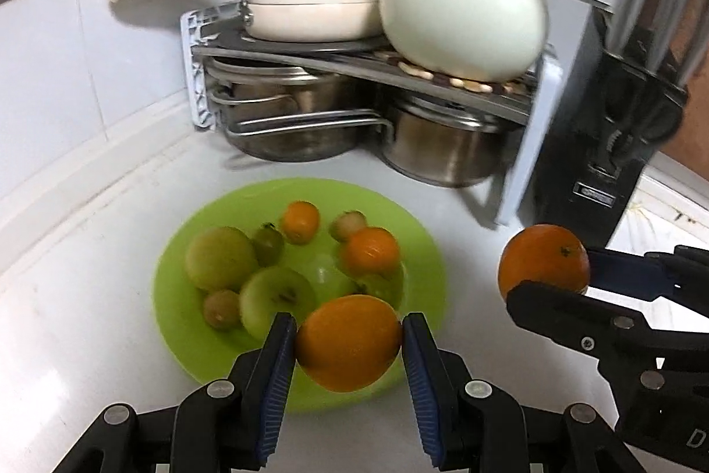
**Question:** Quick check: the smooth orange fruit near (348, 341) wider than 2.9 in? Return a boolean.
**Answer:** false

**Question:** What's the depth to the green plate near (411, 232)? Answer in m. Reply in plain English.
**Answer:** Seen from the camera, the green plate near (411, 232) lies at a depth of 0.298 m.

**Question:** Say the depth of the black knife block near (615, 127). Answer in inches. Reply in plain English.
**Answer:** Measured from the camera, the black knife block near (615, 127) is 8.8 in away.

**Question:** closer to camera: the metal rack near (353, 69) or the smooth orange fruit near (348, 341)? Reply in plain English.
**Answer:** In this photo, of the metal rack near (353, 69) and the smooth orange fruit near (348, 341), the one closer to the camera is the smooth orange fruit.

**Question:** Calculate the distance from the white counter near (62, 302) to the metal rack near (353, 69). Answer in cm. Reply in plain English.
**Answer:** The actual distance between the white counter near (62, 302) and the metal rack near (353, 69) is close to 33.1 cm.

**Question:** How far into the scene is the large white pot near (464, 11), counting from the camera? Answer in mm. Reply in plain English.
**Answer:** The large white pot near (464, 11) appears at a camera distance of 222 mm.

